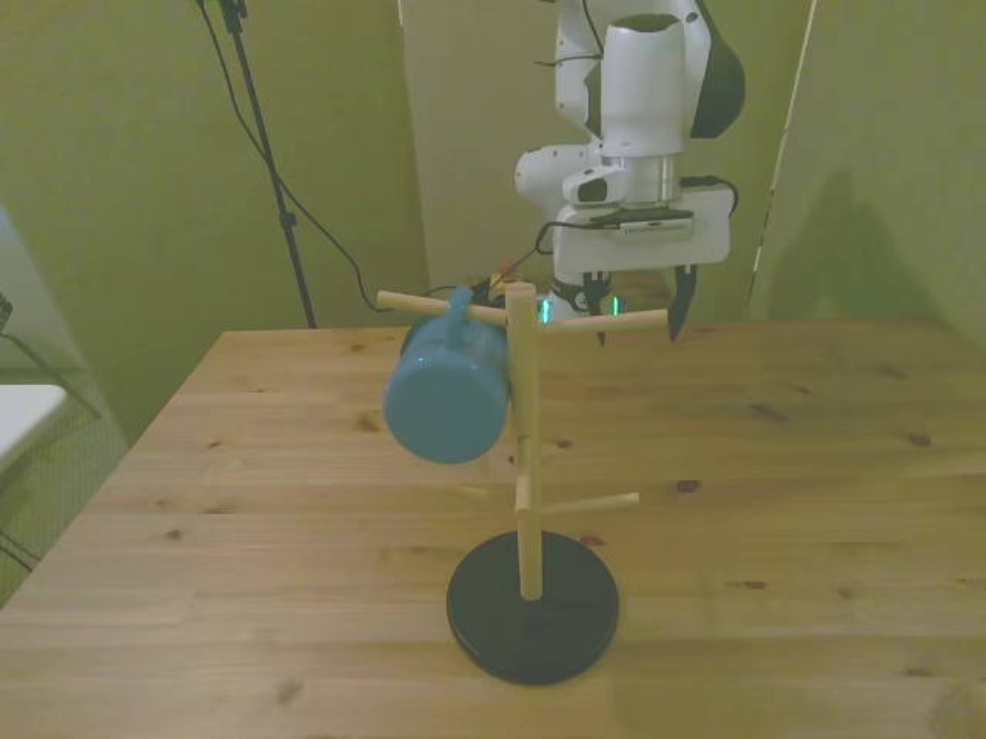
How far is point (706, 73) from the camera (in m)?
0.659
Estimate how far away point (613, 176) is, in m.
0.631
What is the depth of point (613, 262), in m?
0.688
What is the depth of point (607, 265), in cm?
69.0
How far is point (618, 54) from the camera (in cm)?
59.0
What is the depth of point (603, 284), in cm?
70.7
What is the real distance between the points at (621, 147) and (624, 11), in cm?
28.7
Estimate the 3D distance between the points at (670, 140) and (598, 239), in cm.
12.4
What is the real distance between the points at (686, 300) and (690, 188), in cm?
12.8
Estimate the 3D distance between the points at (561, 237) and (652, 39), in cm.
20.8
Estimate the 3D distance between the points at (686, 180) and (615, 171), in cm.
8.8
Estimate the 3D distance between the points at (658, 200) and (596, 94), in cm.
13.6
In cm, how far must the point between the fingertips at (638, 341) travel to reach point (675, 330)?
4.6
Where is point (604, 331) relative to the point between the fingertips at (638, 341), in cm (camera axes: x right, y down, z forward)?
-4.5, -1.0, -1.6
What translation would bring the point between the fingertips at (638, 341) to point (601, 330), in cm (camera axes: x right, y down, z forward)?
-4.9, -1.2, -1.7
